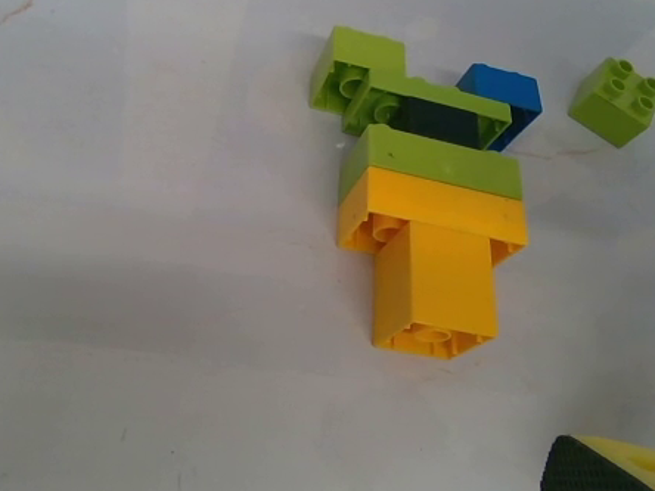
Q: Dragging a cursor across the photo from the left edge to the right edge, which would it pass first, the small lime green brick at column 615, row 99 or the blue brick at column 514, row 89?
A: The blue brick.
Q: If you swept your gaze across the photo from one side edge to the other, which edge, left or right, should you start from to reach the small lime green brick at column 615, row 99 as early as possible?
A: Right.
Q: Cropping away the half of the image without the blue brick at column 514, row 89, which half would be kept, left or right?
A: Right.
